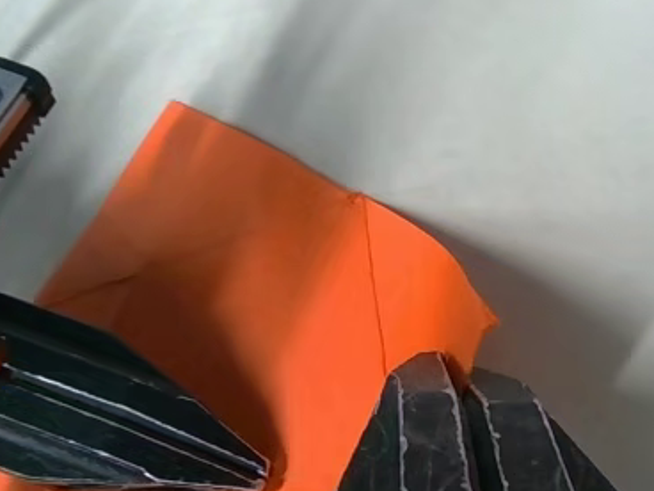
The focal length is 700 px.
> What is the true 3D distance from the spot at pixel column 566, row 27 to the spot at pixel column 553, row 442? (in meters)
Approximately 0.094 metres.
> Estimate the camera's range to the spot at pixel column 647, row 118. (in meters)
Approximately 0.118 metres.
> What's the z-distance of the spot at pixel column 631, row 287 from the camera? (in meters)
Approximately 0.109 metres.
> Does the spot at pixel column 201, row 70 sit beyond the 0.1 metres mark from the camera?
Yes.
